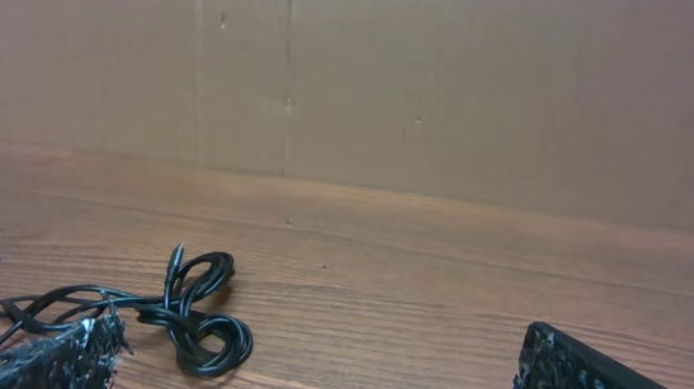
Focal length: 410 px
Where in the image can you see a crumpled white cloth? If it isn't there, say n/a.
n/a
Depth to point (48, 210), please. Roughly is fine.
50 centimeters
